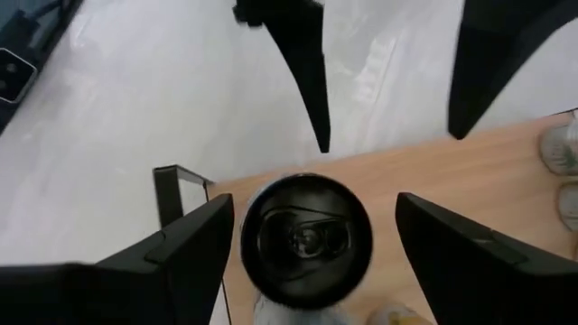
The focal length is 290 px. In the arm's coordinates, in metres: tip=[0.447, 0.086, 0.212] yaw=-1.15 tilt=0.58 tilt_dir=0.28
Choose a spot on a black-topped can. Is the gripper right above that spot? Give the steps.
Black-topped can: pixel (307, 236)
Where the gripper would land: (312, 214)
Gap right in the image ≈ -0.002 m
Gap up in the image ≈ -0.009 m
Image right, in the arm's axes = (cos(yaw), sin(yaw)) = (cos(-1.15), sin(-1.15)) = (0.408, -0.913)
Image up, in the arm's axes = (-sin(yaw), cos(yaw)) = (0.913, 0.408)
Move = gap right × image right + gap up × image up = -0.002 × (0.408, -0.913) + (-0.009) × (0.913, 0.408) = (-0.009, -0.002) m
Goal = tip + move = (0.447, 0.086) + (-0.009, -0.002) = (0.438, 0.084) m
Length of the move = √((-0.009)² + (-0.002)²) = 0.009 m
Lined up (within 0.02 m)? 0.009 < 0.02, so yes
